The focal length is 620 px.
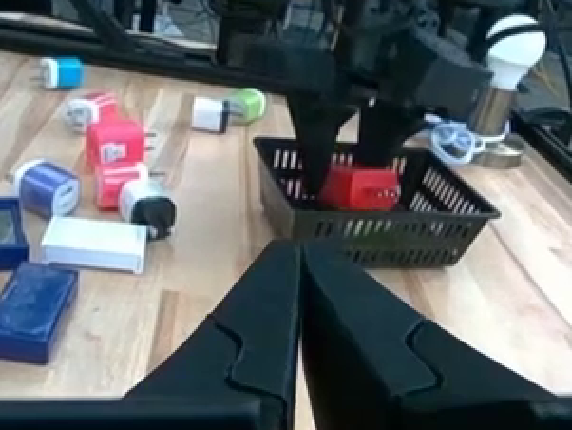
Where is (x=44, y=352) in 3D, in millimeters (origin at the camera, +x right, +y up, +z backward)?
(-118, -67, -301)

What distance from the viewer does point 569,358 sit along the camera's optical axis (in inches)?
15.76

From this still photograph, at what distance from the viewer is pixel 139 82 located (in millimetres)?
701

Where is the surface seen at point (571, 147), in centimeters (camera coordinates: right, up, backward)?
(34.0, 8.2, -75.3)

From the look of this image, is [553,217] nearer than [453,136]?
Yes

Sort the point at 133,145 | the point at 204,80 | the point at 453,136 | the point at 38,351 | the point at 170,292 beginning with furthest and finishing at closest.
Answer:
the point at 204,80
the point at 453,136
the point at 133,145
the point at 170,292
the point at 38,351

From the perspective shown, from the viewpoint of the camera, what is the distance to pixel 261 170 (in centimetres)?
45.0

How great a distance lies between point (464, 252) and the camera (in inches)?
19.46

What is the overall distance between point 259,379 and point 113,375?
0.884ft

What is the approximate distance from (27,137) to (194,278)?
0.759 ft

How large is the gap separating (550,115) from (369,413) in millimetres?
800

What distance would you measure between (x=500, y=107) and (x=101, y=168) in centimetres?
43.1

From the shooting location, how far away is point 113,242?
38.3 centimetres

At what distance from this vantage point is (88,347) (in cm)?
32.3

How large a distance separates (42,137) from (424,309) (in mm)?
345

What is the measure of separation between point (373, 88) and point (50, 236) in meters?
0.231

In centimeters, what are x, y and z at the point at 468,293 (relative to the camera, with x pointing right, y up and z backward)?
(12.6, -5.4, -44.3)

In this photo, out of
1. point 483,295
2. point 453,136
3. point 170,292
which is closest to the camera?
point 170,292

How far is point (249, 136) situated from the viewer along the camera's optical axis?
0.624 meters

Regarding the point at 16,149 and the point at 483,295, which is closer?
the point at 483,295

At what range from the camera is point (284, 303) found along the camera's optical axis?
8.1cm

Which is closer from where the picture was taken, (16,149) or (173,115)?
(16,149)

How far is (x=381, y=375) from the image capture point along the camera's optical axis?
0.064m
